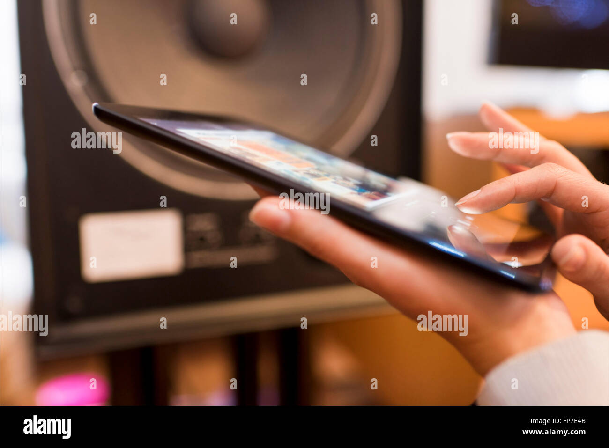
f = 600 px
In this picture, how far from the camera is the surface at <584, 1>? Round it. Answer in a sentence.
The distance from the camera to the surface at <584, 1> is 63 centimetres.
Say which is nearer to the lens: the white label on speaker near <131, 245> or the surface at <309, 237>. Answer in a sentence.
Weighing the white label on speaker near <131, 245> against the surface at <309, 237> for camera distance, the nearer is the surface at <309, 237>.
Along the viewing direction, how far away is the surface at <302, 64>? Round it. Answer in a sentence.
The range from the camera to the surface at <302, 64> is 60 centimetres.
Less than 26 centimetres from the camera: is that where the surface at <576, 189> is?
No
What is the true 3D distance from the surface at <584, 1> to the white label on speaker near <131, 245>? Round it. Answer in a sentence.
A straight line from the surface at <584, 1> to the white label on speaker near <131, 245> would be 53 centimetres long.
